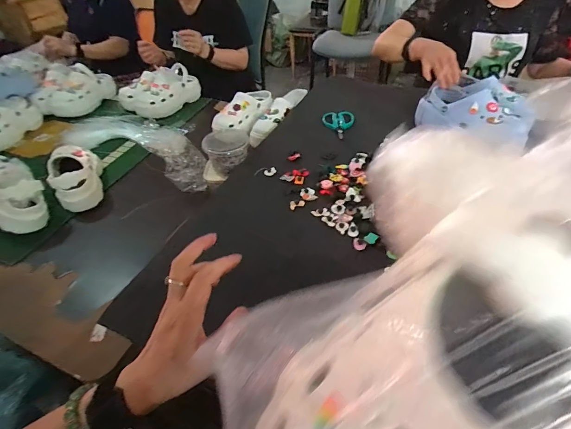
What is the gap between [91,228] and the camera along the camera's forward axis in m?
0.807

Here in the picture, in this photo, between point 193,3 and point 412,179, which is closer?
point 412,179

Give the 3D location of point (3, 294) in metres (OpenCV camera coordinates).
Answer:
(-0.599, 0.169, 0.708)

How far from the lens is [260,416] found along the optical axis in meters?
0.207

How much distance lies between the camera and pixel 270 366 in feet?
0.699

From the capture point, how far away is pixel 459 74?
0.789 metres

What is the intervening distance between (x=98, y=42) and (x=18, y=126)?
628mm

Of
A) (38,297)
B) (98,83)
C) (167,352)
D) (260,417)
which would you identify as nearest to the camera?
(260,417)

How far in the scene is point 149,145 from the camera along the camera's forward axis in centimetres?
102.0

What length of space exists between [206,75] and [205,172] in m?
0.642

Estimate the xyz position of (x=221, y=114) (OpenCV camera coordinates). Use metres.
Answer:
(-0.195, -0.304, 1.021)

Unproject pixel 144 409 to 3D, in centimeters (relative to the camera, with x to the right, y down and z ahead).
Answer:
(-12.7, 17.6, 30.1)

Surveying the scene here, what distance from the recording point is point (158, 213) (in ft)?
2.822

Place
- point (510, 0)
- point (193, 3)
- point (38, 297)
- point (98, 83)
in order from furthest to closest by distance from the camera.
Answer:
point (193, 3)
point (98, 83)
point (510, 0)
point (38, 297)

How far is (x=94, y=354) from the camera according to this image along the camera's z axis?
1.993ft

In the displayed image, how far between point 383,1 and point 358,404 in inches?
102.51

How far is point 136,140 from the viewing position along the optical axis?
101.4cm

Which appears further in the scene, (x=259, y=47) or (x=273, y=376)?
(x=259, y=47)

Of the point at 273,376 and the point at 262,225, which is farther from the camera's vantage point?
the point at 262,225

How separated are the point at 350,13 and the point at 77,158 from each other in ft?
6.845

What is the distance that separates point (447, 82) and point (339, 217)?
0.456 metres

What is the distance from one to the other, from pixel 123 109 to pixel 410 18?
100.7cm

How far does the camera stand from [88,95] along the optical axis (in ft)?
3.907
